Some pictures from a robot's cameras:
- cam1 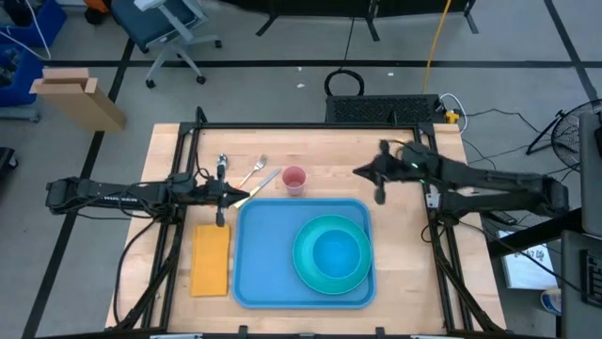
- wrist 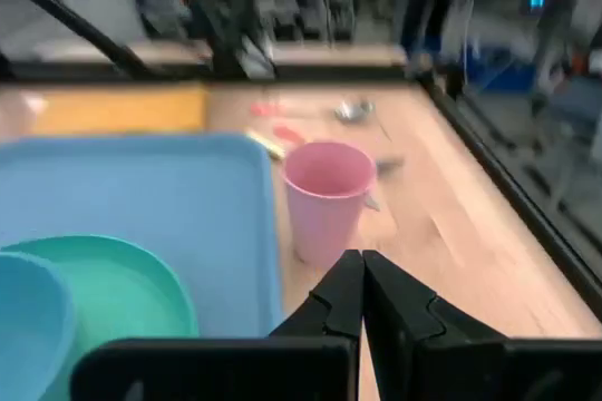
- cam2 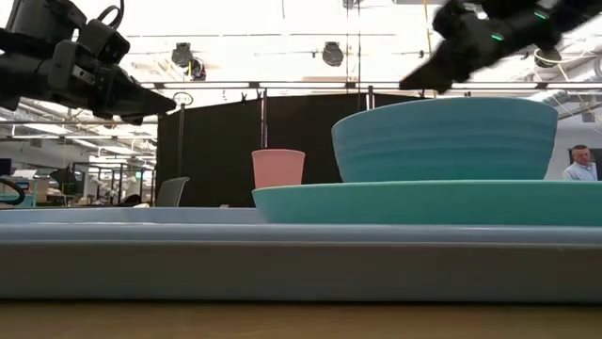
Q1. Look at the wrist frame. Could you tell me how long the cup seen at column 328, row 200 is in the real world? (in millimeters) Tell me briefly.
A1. Roughly 114 millimetres.

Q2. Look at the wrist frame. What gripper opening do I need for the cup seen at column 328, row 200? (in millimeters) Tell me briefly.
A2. Maybe 69 millimetres.

